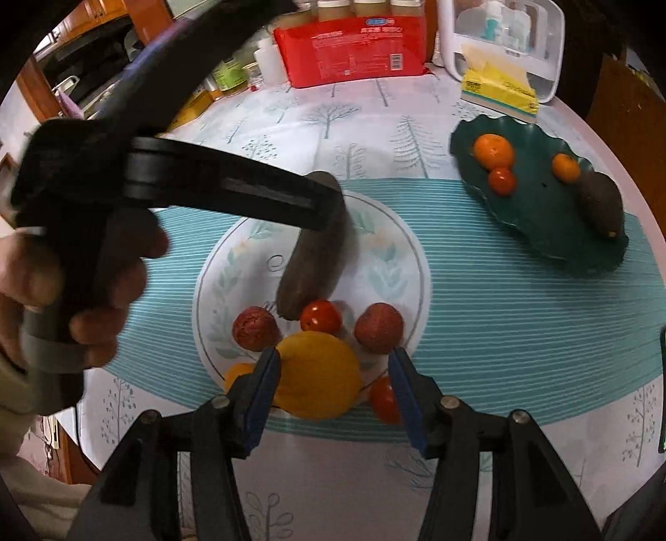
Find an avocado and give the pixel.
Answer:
(601,204)

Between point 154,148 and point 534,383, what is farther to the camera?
point 534,383

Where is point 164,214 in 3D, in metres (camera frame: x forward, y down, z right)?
(0.280, -0.097, -0.230)

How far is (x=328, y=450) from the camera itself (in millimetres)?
139

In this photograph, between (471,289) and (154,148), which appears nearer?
(154,148)

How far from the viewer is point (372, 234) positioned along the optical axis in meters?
0.204

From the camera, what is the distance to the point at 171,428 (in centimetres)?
6.1

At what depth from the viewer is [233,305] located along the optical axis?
198 mm

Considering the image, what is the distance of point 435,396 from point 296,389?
5.9cm

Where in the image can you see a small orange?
(239,372)

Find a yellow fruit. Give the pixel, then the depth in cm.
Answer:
(320, 374), 10.4 cm

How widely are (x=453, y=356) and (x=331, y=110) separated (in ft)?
1.198

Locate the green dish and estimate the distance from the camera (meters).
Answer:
(541,220), 0.175 meters

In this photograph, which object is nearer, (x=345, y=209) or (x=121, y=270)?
(x=121, y=270)

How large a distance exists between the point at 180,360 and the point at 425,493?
214mm

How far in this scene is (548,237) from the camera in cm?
16.3

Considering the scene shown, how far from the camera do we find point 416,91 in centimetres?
32.4

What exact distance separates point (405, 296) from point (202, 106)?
65.6cm

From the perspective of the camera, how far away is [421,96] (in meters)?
0.313

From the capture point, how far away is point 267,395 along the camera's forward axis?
8.8 centimetres

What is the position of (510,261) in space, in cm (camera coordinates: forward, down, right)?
(17.1, -2.0, 14.4)
